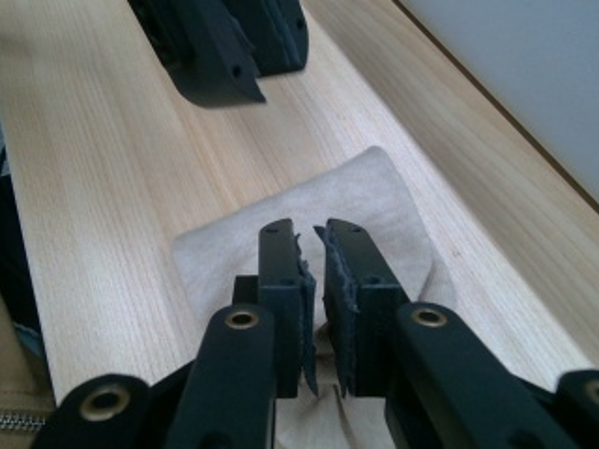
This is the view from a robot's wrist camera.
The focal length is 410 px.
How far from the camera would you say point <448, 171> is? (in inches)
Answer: approx. 7.2 in
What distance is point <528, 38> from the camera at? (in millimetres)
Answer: approx. 162 mm
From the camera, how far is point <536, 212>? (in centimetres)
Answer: approx. 17.4 cm
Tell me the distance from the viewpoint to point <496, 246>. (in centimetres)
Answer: approx. 16.7 cm
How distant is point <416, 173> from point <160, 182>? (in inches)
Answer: approx. 4.5 in
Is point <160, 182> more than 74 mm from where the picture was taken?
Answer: yes
